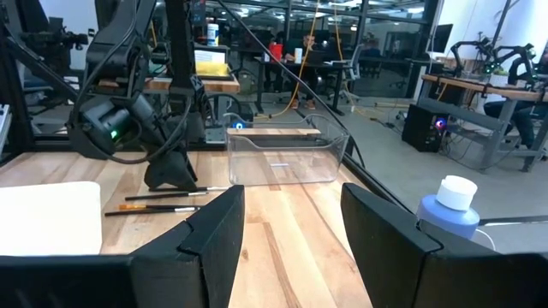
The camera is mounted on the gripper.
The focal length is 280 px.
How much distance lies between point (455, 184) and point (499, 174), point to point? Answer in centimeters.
338.3 centimeters
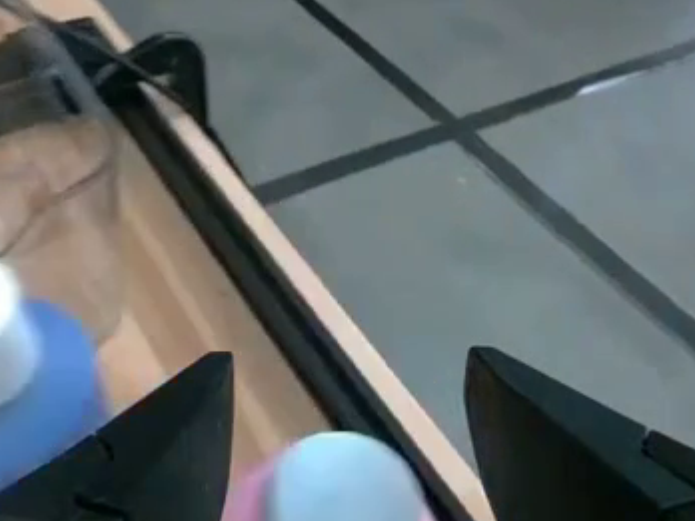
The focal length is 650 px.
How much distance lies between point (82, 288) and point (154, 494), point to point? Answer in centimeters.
28.3 centimeters
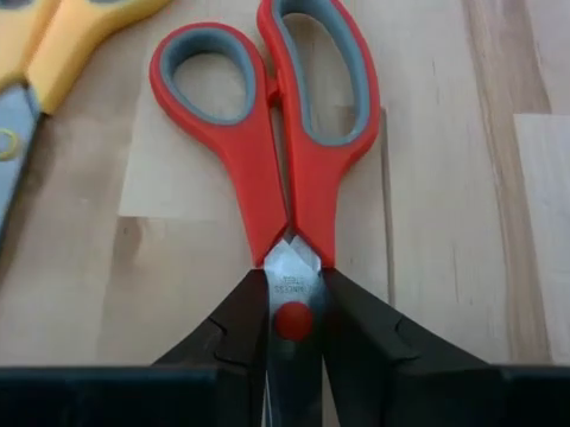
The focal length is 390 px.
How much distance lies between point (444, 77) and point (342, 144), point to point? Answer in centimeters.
5.3 centimeters
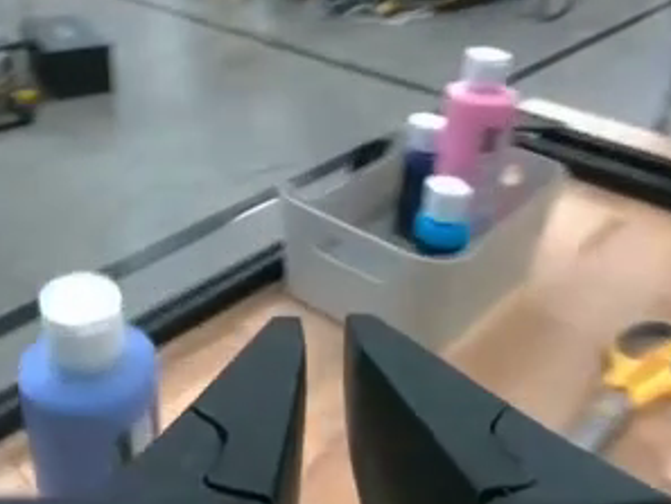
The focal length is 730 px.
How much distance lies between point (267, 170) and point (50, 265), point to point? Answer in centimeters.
85.4 centimeters
